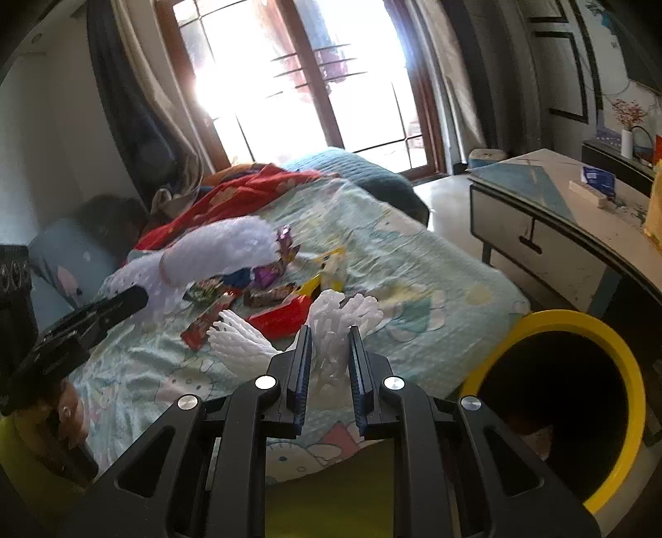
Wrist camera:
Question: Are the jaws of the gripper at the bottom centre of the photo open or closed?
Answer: Slightly open

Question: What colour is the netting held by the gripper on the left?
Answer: White

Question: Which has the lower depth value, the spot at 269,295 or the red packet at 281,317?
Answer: The red packet.

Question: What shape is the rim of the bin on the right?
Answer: The rim of the bin is round.

